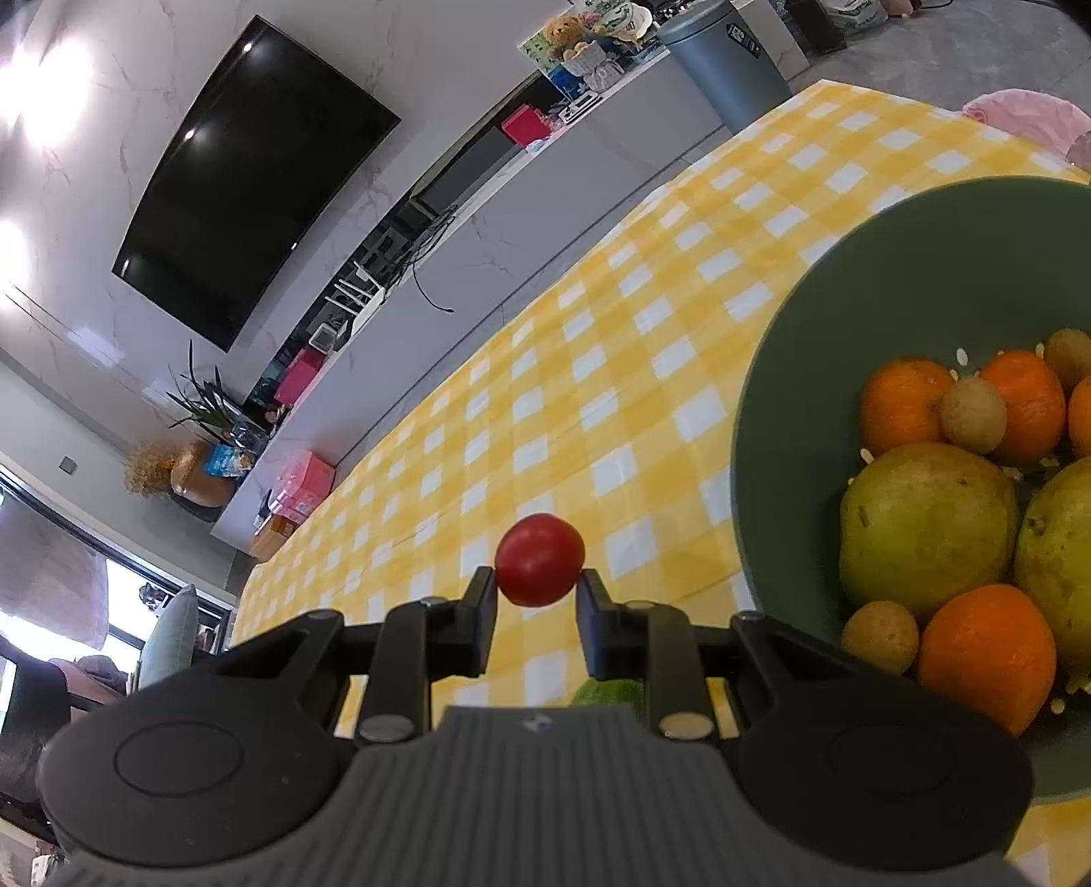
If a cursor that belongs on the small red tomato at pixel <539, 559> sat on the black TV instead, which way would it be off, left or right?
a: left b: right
a
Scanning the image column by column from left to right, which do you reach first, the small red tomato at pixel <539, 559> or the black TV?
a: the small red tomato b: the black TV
b
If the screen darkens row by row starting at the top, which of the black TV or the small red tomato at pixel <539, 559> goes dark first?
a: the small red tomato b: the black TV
b
